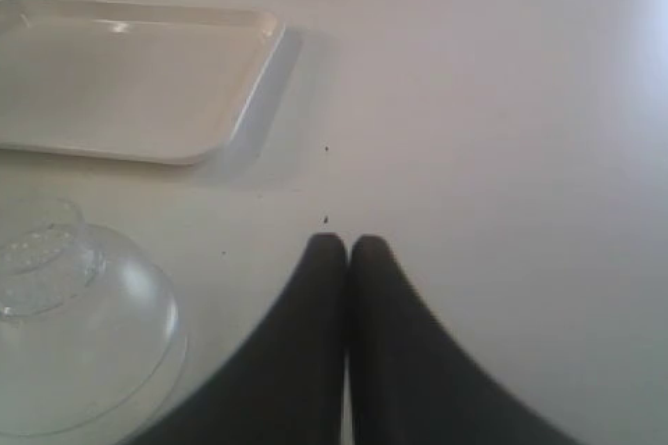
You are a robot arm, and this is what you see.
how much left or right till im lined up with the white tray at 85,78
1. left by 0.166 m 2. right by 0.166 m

1. left by 0.166 m

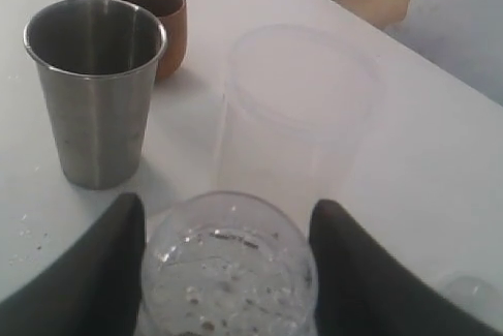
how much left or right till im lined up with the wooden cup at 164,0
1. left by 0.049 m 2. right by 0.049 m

1. left by 0.049 m

